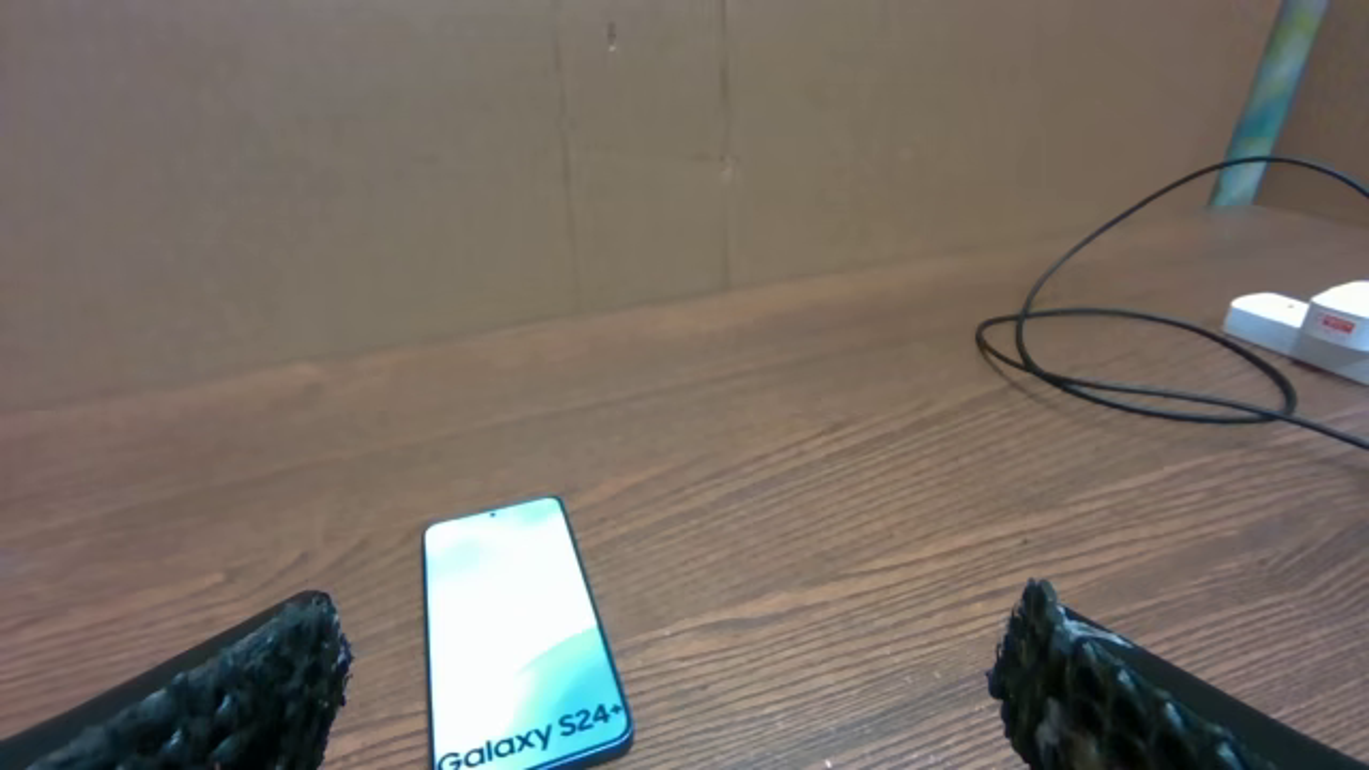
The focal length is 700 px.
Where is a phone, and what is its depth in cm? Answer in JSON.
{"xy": [525, 687], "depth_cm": 27.8}
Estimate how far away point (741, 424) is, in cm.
45.8
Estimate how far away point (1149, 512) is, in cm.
37.1
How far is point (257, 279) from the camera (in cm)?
51.0
